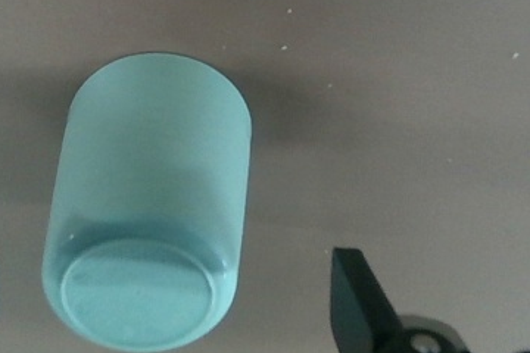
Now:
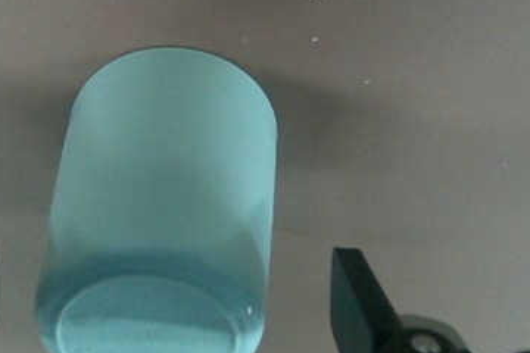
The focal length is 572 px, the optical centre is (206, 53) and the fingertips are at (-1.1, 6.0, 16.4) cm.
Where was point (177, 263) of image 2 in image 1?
[164, 229]
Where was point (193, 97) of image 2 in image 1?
[178, 97]
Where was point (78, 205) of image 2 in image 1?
[80, 184]
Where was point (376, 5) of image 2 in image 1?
[337, 16]
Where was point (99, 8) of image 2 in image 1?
[96, 16]
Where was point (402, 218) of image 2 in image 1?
[364, 207]
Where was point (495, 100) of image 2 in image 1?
[441, 102]
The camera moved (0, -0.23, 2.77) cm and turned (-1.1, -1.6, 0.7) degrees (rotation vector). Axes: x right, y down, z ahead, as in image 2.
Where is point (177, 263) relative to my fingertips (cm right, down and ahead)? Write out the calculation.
In image 1: (164, 229)
Lens distortion: small
Without the rotation = (164, 229) rotated by (1.1, 1.6, -0.7) degrees = (182, 217)
Disparity in y = 217 - 263 = -46 px
Pixels from centre = 217 - 53 = 164 px
Depth = (focal length * move down - pixels from centre * move ahead) / disparity = (572 * (-0.23) - 164 * 2.77) / (-46) = (-131.56 - 454.28) / (-46) = -585.84 / (-46) = 12.7 cm
Right of the camera = (x - centre x) * depth / focal length = (177 - 206) * 12.7 / 572 = -0.6 cm
Down from the camera = (y - centre y) * depth / focal length = (263 - 53) * 12.7 / 572 = 4.7 cm
From the fingertips = (right, down, depth) - fingertips = (-0.6, 4.7, 12.7) - (-1.1, 6.0, 16.4) = (0.5, -1.3, -3.7) cm
Between the fingers? maybe
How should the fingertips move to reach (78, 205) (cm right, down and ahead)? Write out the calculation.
In image 1: (80, 184)
Lens distortion: small
Without the rotation = (80, 184) rotated by (1.1, 1.6, -0.7) degrees = (99, 173)
Disparity in y = 173 - 205 = -32 px
Pixels from centre = 173 - 53 = 120 px
Depth = (focal length * move down - pixels from centre * move ahead) / disparity = (572 * (-0.23) - 120 * 2.77) / (-32) = (-131.56 - 332.4) / (-32) = -463.96 / (-32) = 14.5 cm
Right of the camera = (x - centre x) * depth / focal length = (78 - 206) * 14.5 / 572 = -3.2 cm
Down from the camera = (y - centre y) * depth / focal length = (205 - 53) * 14.5 / 572 = 3.9 cm
From the fingertips = (right, down, depth) - fingertips = (-3.2, 3.9, 14.5) - (-1.1, 6.0, 16.4) = (-2.1, -2.1, -1.9) cm
Between the fingers? no
